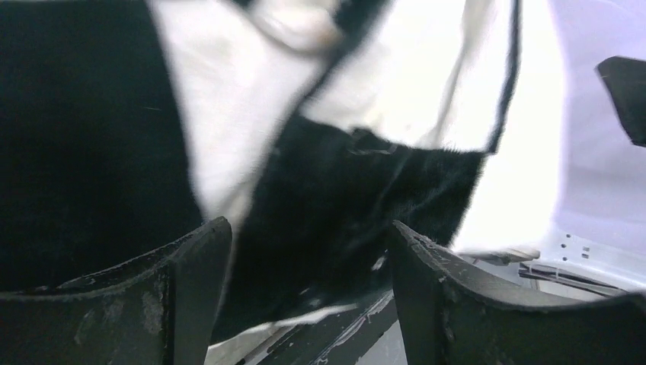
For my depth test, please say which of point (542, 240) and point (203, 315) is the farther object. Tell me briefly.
Of point (542, 240) and point (203, 315), the one farther from the camera is point (542, 240).

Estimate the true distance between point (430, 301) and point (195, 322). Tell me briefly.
As the crow flies, point (430, 301) to point (195, 322) is 7.4 cm.

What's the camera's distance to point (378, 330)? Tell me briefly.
Point (378, 330) is at a depth of 49.2 cm.

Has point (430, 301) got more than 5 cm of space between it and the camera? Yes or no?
yes

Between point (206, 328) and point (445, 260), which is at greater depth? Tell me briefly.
Out of point (206, 328) and point (445, 260), the one further from the camera is point (206, 328).

